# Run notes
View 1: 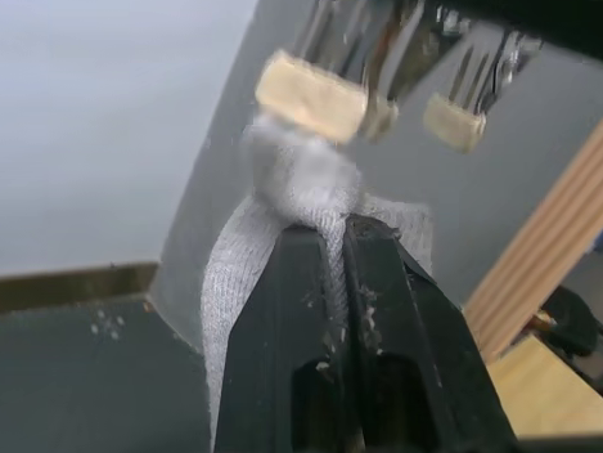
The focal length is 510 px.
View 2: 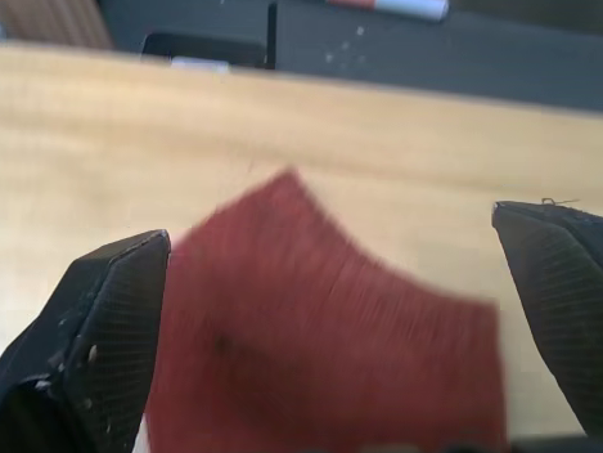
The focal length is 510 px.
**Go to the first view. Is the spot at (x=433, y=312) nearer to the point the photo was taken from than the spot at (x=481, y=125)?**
yes

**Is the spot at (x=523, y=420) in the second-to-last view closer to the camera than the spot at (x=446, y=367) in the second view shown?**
no

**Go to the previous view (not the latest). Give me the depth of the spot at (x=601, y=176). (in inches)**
14.0

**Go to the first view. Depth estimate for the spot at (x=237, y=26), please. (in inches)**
34.1

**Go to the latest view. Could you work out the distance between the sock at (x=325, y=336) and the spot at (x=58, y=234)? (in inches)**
3.3

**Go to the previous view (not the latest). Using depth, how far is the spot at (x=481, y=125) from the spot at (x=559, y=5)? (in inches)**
2.6

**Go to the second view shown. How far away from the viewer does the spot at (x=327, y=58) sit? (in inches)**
35.5

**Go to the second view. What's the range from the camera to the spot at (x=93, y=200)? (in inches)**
6.1

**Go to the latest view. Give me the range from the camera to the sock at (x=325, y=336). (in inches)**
5.3

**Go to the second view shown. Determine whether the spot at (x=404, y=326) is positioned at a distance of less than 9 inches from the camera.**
yes

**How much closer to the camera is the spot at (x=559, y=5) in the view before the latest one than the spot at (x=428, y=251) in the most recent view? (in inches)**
3.4

